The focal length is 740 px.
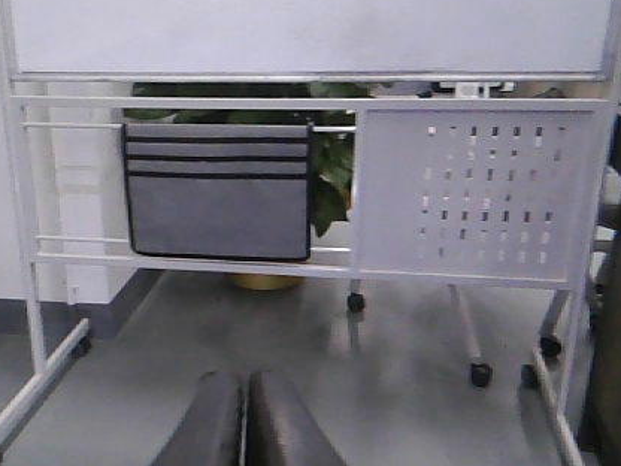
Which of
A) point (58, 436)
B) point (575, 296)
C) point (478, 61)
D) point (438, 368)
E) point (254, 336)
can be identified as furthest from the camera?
point (254, 336)

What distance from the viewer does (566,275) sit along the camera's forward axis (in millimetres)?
1565

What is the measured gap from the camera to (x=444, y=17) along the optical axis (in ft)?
4.649

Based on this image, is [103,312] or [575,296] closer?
[575,296]

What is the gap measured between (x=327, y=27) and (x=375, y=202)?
36.5 centimetres

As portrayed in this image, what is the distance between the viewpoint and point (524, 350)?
2.145m

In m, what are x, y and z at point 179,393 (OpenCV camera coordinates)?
(-0.336, 0.414, 1.876)

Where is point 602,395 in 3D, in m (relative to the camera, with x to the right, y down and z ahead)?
(0.597, 0.335, 1.591)

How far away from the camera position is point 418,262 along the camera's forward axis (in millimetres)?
1588

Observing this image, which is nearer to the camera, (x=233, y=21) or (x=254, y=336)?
(x=233, y=21)

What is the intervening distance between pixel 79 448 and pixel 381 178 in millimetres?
909

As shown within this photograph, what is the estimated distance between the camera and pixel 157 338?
216.9 centimetres

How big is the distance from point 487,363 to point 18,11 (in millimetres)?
1465

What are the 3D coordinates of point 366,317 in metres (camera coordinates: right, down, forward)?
(0.172, 0.264, 2.322)

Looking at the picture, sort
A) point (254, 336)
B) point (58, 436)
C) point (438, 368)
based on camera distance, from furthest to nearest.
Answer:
point (254, 336) → point (438, 368) → point (58, 436)

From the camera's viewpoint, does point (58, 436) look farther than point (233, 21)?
Yes

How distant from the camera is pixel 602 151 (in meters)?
1.451

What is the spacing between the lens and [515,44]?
1.422m

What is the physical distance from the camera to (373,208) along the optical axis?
1557 millimetres

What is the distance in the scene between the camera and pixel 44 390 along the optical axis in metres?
1.867

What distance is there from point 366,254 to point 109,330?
0.940 metres

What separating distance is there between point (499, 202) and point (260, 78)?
53.9 centimetres

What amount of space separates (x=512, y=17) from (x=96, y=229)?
1218mm
